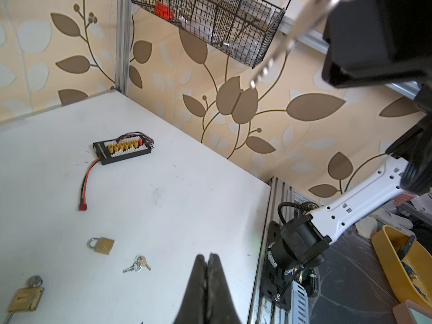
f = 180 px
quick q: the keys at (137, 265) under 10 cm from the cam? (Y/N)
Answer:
N
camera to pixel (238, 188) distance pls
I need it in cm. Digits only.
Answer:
59.4
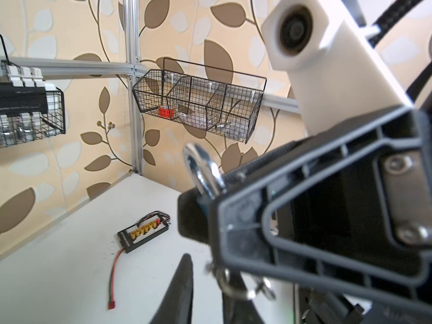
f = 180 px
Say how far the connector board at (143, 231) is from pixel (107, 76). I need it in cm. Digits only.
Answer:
50.1
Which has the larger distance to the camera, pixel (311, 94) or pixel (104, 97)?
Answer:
pixel (104, 97)
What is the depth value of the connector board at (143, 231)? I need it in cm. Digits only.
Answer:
54.2
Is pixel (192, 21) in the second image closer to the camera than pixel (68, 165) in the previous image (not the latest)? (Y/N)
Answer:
N
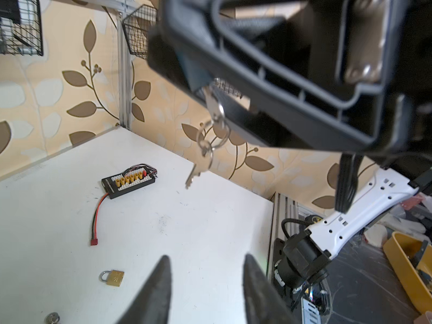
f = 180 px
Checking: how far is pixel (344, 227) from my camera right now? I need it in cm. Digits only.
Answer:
36.2
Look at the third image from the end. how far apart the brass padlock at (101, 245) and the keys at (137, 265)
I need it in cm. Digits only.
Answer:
7.6
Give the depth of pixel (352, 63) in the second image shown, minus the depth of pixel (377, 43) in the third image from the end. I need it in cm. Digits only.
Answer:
2.4
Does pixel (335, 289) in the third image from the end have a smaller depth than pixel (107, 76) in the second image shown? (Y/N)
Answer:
Y
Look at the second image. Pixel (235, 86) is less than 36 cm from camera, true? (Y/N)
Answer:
N
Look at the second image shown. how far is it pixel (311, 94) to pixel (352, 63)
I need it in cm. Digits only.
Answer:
2.2
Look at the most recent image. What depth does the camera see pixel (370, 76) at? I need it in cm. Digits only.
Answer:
6.4
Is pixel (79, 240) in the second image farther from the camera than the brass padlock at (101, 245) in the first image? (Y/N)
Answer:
Y
